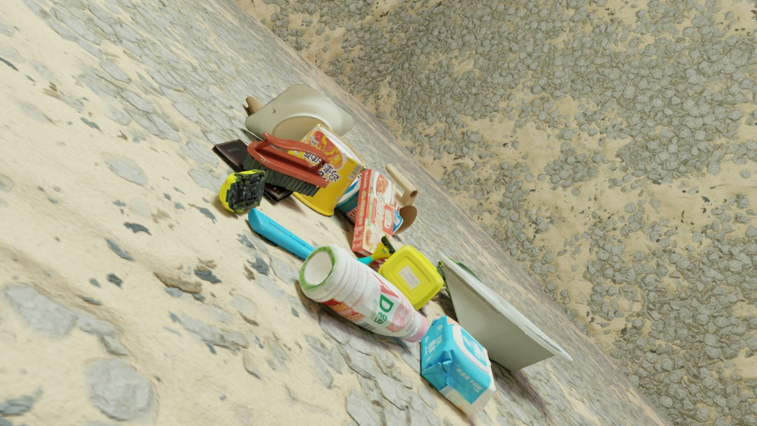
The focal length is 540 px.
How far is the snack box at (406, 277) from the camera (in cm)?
87.4
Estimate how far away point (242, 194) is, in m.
0.664
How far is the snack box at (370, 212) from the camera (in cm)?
93.9
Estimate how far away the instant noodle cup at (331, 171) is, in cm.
94.7
